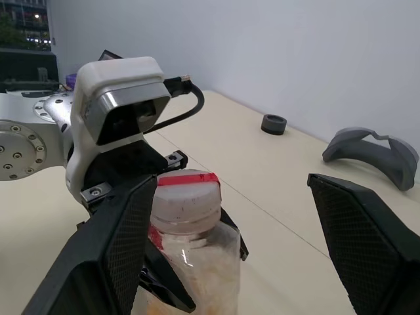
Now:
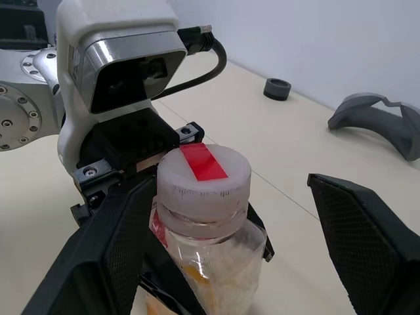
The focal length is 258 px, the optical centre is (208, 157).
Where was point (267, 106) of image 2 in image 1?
[263, 140]
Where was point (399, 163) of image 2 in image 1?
[393, 194]
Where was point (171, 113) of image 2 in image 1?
[171, 146]
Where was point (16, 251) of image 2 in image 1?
[15, 276]
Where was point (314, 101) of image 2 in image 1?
[309, 135]
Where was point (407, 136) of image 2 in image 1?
[398, 167]
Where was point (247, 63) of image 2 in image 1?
[245, 101]
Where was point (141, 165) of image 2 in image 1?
hidden
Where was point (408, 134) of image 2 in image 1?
[399, 165]
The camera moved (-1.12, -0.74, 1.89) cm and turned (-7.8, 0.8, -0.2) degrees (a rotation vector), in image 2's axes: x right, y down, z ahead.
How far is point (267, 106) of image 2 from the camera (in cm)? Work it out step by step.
Match in image 1: (263, 140)
Lens distortion: small
Without the rotation = (263, 140) rotated by (7.8, -0.8, 0.2) degrees = (260, 104)
Shift in x = 260 − 267 = -7 px, too small to triangulate
Estimated depth ≈ 58.0 cm
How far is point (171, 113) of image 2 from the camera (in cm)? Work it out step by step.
Match in image 1: (171, 146)
Lens distortion: small
Without the rotation = (171, 146) rotated by (7.8, -0.8, 0.2) degrees = (167, 110)
Shift in x = 167 − 171 = -4 px, too small to triangulate
Estimated depth ≈ 48.3 cm
